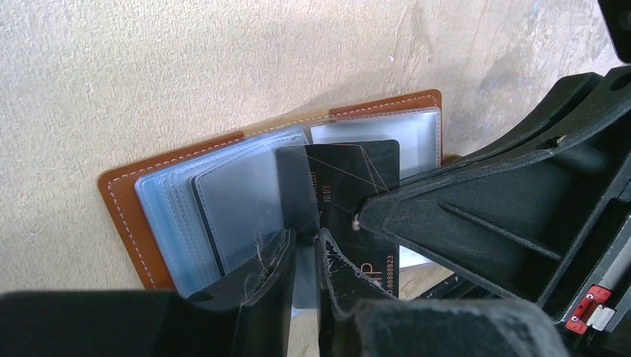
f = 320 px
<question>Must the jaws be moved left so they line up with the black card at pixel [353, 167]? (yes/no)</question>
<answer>No.</answer>
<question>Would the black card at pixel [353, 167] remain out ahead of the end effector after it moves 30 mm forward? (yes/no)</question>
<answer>No.</answer>
